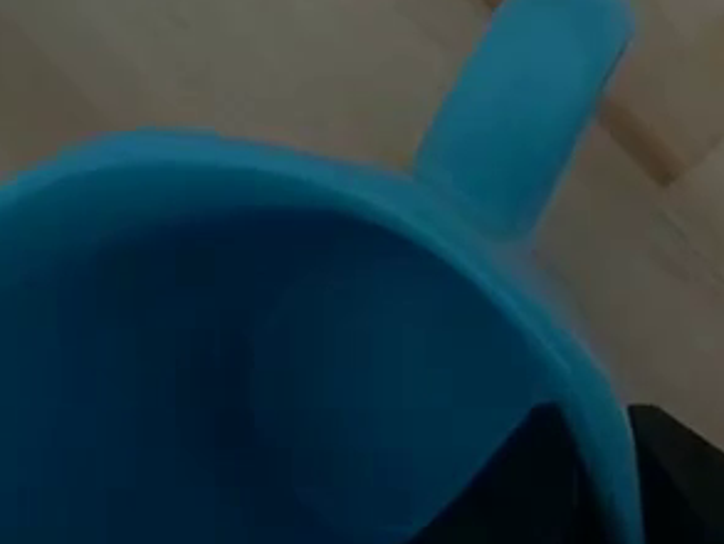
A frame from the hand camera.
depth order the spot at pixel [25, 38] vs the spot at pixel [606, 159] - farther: spot at pixel [25, 38]
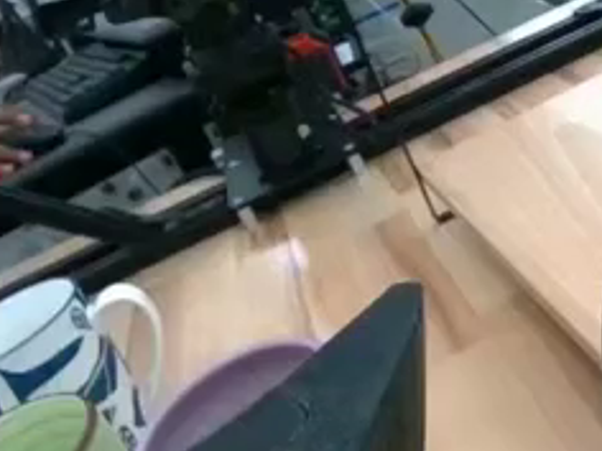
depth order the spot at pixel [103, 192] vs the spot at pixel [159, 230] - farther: spot at pixel [103, 192]
